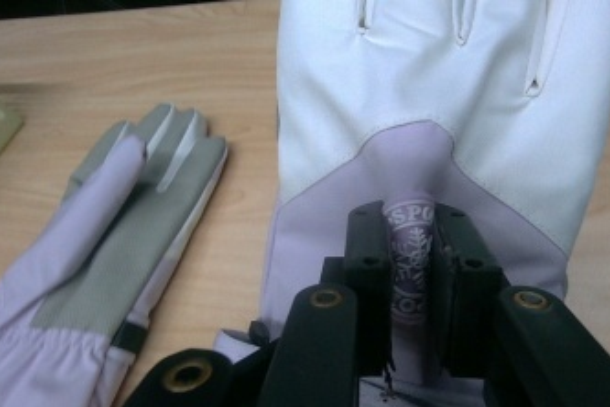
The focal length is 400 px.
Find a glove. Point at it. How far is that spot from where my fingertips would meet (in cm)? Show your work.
Where the fingertips would meet: pixel (397, 242), depth ~ 11.2 cm
Glove: pixel (63, 321), depth ~ 21.8 cm
Ahead = object depth - fingertip depth = 21.8 - 11.2 = 10.6 cm
Right of the fingertips ~ -17.6 cm
Down from the fingertips ~ 5.0 cm
Straight-line distance = sqrt(ahead**2 + right**2 + down**2) = sqrt(10.6**2 + (-17.6)**2 + 5.0**2) = 21.1 cm
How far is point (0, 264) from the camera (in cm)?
29.2
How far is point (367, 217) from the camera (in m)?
0.101
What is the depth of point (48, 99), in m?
0.394
